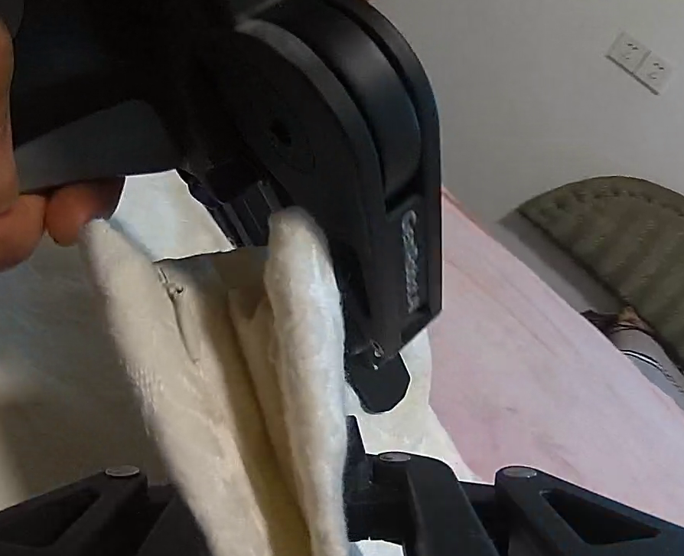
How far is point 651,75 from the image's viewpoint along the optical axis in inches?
48.99

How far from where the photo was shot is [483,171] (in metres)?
1.466

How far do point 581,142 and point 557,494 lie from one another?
1444mm

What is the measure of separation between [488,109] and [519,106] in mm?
83

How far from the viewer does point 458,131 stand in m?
1.480

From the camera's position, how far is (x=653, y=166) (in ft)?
4.183

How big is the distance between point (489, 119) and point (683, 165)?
1.743 feet

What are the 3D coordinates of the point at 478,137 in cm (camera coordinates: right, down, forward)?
(36.4, -37.4, 145.9)

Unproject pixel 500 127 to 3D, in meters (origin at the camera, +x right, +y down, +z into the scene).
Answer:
(0.419, -0.397, 1.431)

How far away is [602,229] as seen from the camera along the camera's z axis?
1.314m

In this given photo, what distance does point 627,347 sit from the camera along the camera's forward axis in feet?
3.499

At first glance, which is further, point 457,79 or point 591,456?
point 457,79

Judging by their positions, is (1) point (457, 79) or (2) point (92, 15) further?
(1) point (457, 79)

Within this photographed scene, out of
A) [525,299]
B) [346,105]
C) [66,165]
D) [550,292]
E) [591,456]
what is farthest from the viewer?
[550,292]

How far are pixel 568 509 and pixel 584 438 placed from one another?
37.1 cm

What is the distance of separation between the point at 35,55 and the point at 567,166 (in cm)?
144.0

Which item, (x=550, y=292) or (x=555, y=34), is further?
(x=555, y=34)

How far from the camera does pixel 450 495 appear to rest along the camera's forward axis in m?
0.081

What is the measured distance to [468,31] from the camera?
1427mm

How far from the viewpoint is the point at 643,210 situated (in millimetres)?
1265

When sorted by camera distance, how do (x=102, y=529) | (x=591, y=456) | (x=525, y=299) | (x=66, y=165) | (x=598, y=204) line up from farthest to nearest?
(x=598, y=204) → (x=525, y=299) → (x=591, y=456) → (x=66, y=165) → (x=102, y=529)

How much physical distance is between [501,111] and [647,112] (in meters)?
0.392

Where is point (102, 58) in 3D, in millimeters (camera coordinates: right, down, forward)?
(-53, -49, 113)
